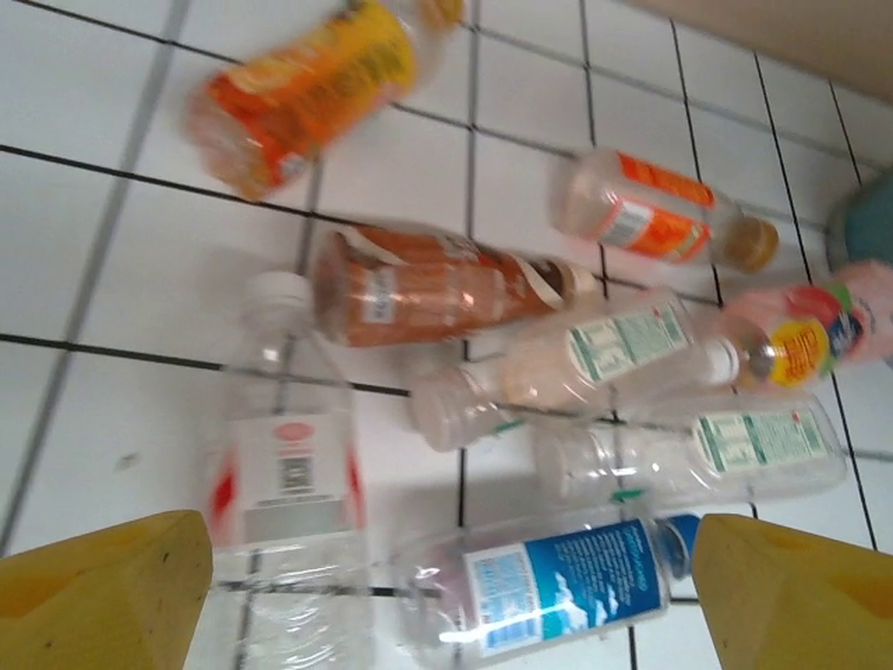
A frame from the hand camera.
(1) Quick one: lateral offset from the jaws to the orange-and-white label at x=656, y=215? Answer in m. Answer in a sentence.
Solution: The lateral move that lines the hand up with the orange-and-white label at x=656, y=215 is 0.128 m right.
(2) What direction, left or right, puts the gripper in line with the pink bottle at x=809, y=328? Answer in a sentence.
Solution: From the hand's current position, the pink bottle at x=809, y=328 is to the right.
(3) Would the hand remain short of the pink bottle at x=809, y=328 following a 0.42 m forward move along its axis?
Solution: No
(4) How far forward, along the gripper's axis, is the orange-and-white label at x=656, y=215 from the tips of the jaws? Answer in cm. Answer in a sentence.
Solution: The orange-and-white label at x=656, y=215 lies ahead of the gripper tips, along the gripper axis, by 27.0 cm.
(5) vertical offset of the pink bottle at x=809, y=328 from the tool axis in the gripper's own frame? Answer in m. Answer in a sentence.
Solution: In the gripper's frame, the vertical correction needed to align with the pink bottle at x=809, y=328 is 0.069 m down.
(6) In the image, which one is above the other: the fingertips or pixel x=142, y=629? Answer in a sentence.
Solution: The fingertips appear above pixel x=142, y=629 in the image.
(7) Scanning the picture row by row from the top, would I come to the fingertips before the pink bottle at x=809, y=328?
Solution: No.
